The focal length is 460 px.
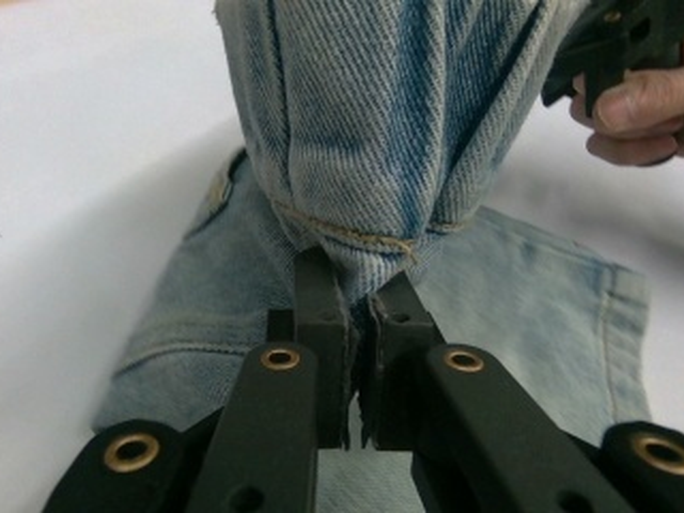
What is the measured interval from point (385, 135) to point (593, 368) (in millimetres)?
193

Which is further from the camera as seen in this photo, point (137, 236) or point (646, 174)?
point (646, 174)

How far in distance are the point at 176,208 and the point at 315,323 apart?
154 millimetres

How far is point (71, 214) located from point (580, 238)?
0.279 meters

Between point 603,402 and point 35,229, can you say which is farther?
point 603,402

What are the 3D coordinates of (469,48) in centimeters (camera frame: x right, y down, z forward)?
(2.1, -3.4, 7.8)

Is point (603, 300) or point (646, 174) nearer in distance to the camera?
point (603, 300)

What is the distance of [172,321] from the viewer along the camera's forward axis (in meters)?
0.166

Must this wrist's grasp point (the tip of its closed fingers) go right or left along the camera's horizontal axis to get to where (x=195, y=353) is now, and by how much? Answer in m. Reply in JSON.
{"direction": "left", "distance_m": 0.051}

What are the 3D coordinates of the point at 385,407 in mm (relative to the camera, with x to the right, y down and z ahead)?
(7, 26, 79)

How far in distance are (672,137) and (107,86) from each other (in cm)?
29.4

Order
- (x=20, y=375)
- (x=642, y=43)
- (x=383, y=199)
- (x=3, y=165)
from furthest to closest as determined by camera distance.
(x=3, y=165) > (x=642, y=43) > (x=20, y=375) > (x=383, y=199)

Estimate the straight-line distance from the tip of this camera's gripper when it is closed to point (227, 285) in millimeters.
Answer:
81

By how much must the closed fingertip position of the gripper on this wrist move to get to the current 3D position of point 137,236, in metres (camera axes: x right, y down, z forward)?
(-0.088, -0.015, 0.079)

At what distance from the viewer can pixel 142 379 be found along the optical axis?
0.146 metres

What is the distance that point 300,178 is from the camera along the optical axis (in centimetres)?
8.9

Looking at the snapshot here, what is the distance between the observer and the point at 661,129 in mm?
221

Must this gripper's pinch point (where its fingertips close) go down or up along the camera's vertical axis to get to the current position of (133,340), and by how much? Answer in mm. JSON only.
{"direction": "down", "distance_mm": 24}

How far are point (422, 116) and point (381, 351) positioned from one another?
4.0 cm

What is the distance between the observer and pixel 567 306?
24.6 centimetres

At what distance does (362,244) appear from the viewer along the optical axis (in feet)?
0.290

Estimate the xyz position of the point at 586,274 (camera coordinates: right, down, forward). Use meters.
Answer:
(0.135, 0.010, 0.269)

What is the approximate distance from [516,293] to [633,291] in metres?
0.080

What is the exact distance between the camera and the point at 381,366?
78mm

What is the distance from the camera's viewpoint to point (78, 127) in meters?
0.226

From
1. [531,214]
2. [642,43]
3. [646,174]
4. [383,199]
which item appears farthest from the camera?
[646,174]

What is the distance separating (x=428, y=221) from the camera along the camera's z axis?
96mm
